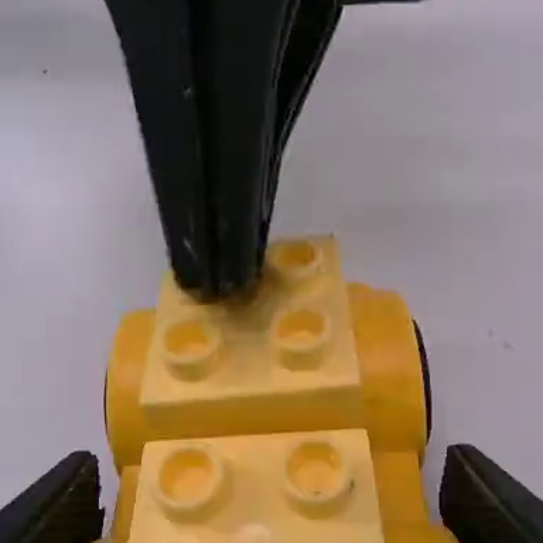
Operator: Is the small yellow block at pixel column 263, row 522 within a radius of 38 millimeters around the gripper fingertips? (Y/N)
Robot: Y
